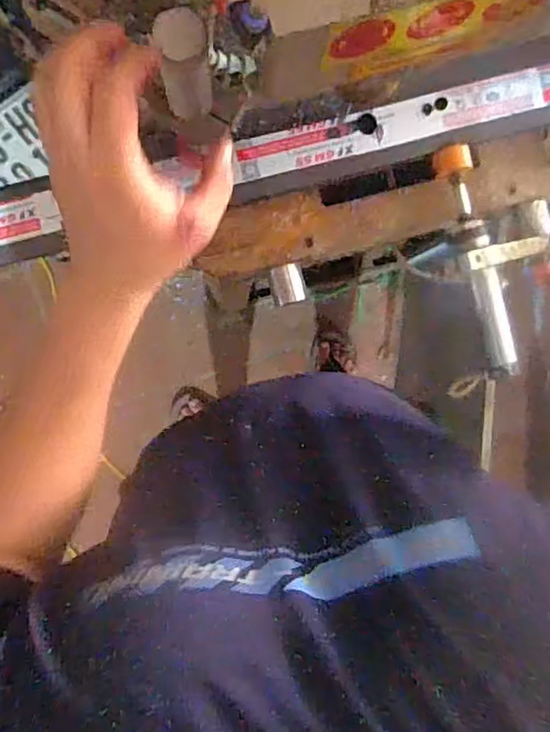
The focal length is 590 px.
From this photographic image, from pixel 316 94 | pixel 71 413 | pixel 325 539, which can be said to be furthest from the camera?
pixel 316 94

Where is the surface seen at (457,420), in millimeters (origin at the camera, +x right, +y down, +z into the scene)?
(303, 90, 975)

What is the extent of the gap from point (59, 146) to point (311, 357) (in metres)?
1.206

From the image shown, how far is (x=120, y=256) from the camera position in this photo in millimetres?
379

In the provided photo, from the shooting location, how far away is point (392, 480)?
339 millimetres

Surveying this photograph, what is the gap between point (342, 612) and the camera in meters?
0.258

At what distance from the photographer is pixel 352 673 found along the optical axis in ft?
0.764

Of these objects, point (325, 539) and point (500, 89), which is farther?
point (500, 89)

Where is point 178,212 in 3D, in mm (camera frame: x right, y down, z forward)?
(-62, -98, 376)

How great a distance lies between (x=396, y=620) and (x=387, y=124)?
1.795 ft

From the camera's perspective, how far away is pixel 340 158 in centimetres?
64.5

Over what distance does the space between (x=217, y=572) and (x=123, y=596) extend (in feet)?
0.146

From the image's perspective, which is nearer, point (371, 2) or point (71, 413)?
point (371, 2)

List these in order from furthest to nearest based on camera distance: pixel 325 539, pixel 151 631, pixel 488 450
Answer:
pixel 488 450
pixel 325 539
pixel 151 631

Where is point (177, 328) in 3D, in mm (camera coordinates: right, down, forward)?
(-116, -45, 695)

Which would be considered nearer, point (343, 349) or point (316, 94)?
point (316, 94)

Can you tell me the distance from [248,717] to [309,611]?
0.054 m

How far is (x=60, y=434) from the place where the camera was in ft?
1.437

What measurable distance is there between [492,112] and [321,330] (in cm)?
89.5

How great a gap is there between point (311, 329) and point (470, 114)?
2.934 ft

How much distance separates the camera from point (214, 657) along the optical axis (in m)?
0.240

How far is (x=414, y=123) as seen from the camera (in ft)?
2.121

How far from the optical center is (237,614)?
0.258 m
